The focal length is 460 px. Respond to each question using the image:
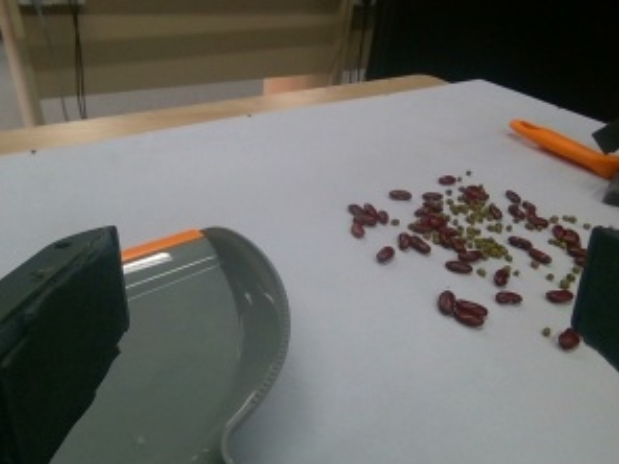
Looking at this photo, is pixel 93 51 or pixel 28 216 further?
pixel 93 51

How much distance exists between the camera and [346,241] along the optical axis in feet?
0.978

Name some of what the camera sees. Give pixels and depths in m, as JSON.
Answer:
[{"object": "beans", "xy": [475, 239], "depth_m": 0.312}, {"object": "pan", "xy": [203, 329], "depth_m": 0.220}]

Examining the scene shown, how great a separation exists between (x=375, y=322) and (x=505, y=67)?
1.019m

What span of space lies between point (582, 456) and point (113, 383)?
19.6 centimetres

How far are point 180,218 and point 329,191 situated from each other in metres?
0.115

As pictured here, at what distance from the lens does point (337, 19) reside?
5.756 feet

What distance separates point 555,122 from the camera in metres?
0.549

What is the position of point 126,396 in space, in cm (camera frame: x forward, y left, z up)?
(18.4, 7.5, -6.7)

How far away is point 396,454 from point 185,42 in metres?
1.565

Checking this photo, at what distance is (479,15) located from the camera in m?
1.096

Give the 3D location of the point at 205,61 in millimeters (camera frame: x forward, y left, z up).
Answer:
(1569, 360, 592)

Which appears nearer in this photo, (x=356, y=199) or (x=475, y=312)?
(x=475, y=312)

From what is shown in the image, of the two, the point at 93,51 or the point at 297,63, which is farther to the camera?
the point at 297,63

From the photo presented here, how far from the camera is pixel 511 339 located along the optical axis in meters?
0.238

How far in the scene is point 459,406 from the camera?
0.659ft

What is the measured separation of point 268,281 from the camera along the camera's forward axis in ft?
0.742

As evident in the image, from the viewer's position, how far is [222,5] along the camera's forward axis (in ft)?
4.925
